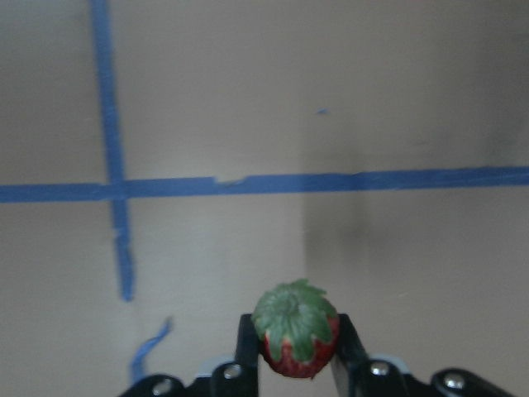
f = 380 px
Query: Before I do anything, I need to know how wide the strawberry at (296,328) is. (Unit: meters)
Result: 0.029
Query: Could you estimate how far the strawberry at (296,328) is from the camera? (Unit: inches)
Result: 4.9
